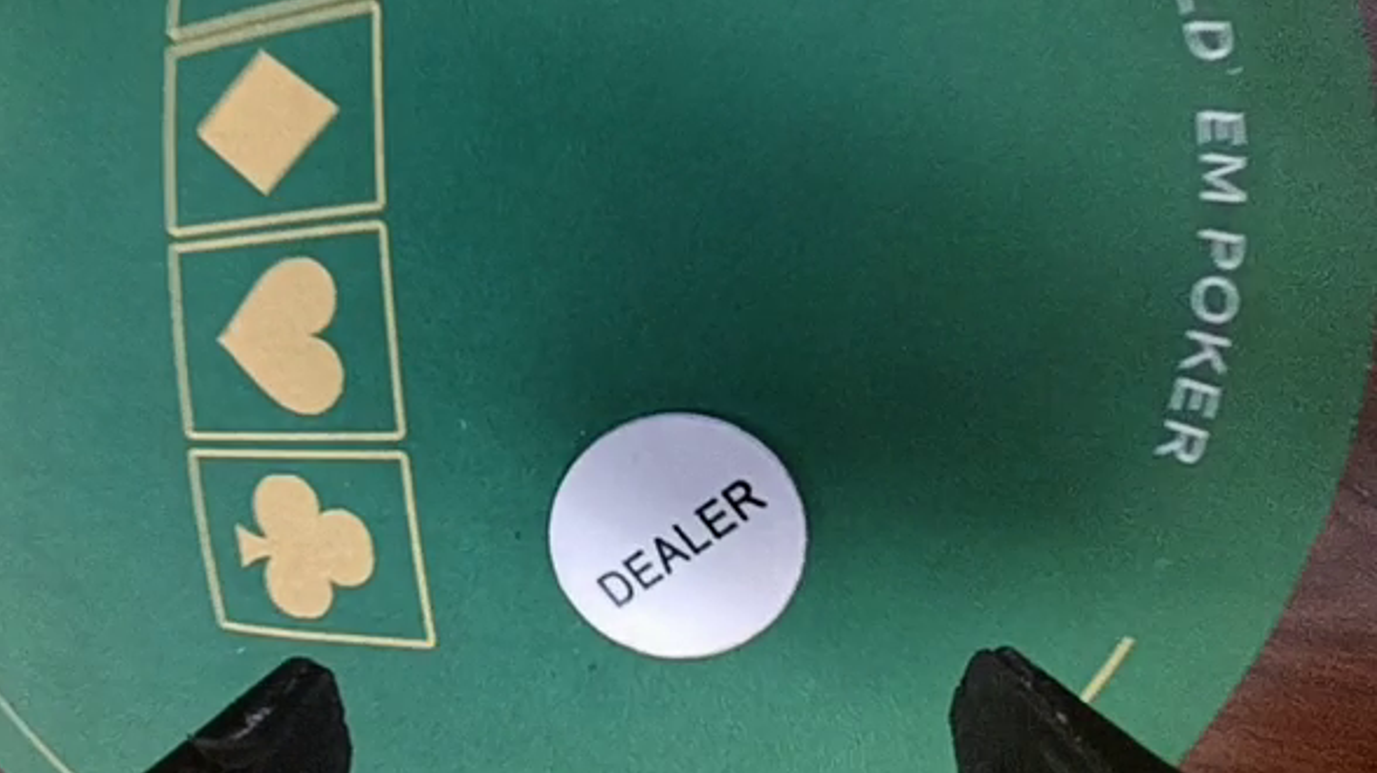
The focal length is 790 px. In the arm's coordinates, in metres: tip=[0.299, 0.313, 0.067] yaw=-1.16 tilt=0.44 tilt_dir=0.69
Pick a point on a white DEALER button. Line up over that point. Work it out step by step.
White DEALER button: at (677, 537)
Spot straight below the gripper: (685, 578)
Gap right in the picture ≈ -0.002 m
Gap up in the picture ≈ 0.008 m
Picture right, in the arm's axes = (cos(yaw), sin(yaw)) = (cos(-1.16), sin(-1.16)) = (0.399, -0.917)
Picture up, in the arm's axes = (-sin(yaw), cos(yaw)) = (0.917, 0.399)
Move = gap right × picture right + gap up × picture up = -0.002 × (0.399, -0.917) + 0.008 × (0.917, 0.399) = (0.007, 0.005) m
Goal = tip + move = (0.299, 0.313) + (0.007, 0.005) = (0.306, 0.318) m
Length of the move = √(0.007² + 0.005²) = 0.009 m
Lined up already (within 0.02 m)? 0.009 < 0.02, so yes
